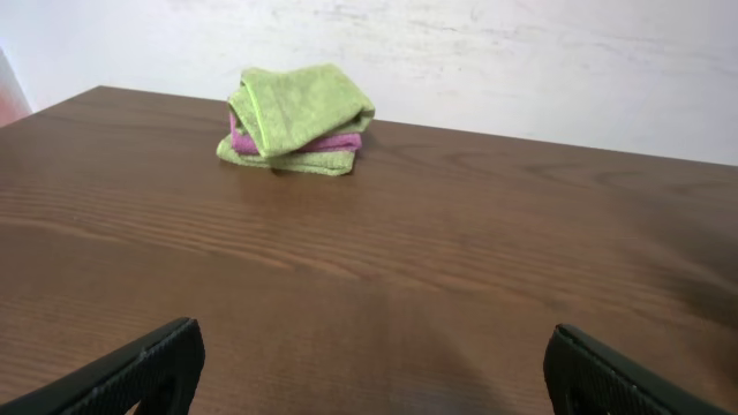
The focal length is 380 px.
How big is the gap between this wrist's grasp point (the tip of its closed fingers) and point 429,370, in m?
0.19

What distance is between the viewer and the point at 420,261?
356 mm

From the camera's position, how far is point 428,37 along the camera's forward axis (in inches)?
22.62

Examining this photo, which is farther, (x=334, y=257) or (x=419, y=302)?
(x=334, y=257)

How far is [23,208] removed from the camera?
376 millimetres

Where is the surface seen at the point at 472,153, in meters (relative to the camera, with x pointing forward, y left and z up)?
(0.549, -0.146, 0.079)

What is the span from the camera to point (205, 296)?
0.30 m

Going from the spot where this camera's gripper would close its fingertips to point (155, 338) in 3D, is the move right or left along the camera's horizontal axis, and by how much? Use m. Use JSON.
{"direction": "left", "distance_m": 0.045}

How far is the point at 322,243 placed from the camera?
36.6cm

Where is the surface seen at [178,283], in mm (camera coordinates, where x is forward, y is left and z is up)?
(312, 162, -63)

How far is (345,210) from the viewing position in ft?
1.35

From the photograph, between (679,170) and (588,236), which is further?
(679,170)

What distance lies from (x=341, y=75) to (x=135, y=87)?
43.0 centimetres

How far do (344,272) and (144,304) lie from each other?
161 millimetres

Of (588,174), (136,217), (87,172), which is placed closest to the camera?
(136,217)

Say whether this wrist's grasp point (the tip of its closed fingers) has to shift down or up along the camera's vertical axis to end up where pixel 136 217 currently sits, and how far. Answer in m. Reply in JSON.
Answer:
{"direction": "up", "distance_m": 0.024}

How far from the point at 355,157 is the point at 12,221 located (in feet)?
1.21

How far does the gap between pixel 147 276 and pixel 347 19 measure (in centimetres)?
46.2

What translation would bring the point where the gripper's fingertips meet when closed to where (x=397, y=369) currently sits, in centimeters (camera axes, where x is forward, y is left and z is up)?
(16.8, -1.9, -8.0)

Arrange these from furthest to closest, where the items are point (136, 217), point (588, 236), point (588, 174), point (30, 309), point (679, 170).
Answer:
point (679, 170), point (588, 174), point (588, 236), point (136, 217), point (30, 309)

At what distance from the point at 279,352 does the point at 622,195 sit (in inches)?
18.34

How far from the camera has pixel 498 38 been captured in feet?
1.85

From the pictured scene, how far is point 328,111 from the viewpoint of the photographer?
45.2 centimetres

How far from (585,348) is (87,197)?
1.557ft

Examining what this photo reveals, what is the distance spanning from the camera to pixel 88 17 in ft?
2.03

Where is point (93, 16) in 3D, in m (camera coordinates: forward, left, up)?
(0.619, 0.465, 0.320)

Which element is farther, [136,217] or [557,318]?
[136,217]
